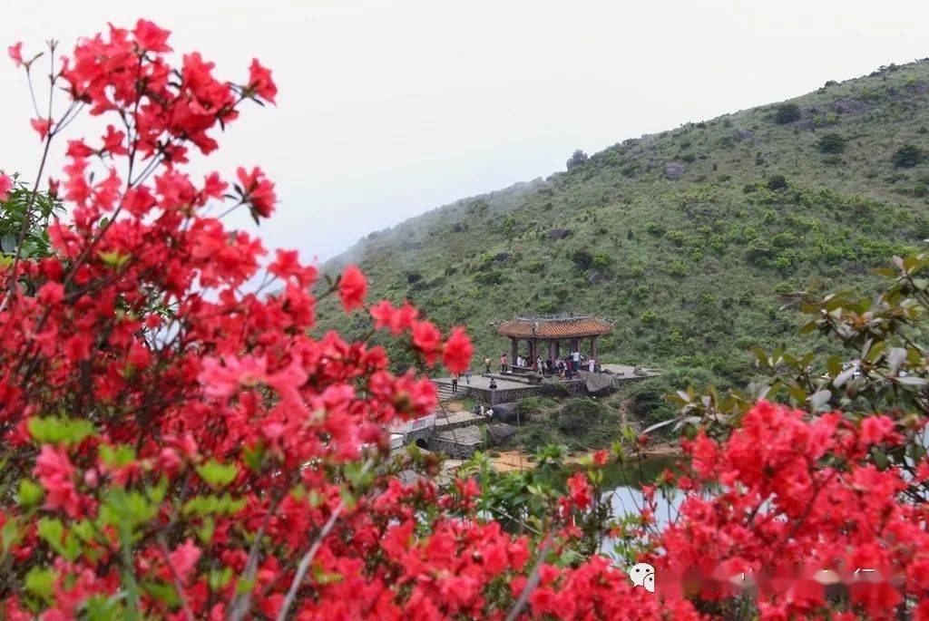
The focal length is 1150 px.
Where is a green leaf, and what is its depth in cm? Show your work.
Pixel: (60, 430)
Edge pixels: (27, 427), (94, 431)
Size in the image = √((94 - 27)² + (431 - 427)²) = 67 px
Physical size ≈ 4.4 cm
Depth = focal length · physical size / size in the image = 1150 · 4.4 / 67 = 75.5 cm
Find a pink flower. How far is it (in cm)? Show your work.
Pixel: (58, 480)
Edge pixels: (44, 444), (73, 517)
Size in the image = √((73 - 44)² + (517 - 444)²) = 79 px
Physical size ≈ 5.1 cm
Depth = focal length · physical size / size in the image = 1150 · 5.1 / 79 = 74.2 cm
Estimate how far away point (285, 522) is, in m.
0.779
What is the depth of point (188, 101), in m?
0.804
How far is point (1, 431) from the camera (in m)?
0.803
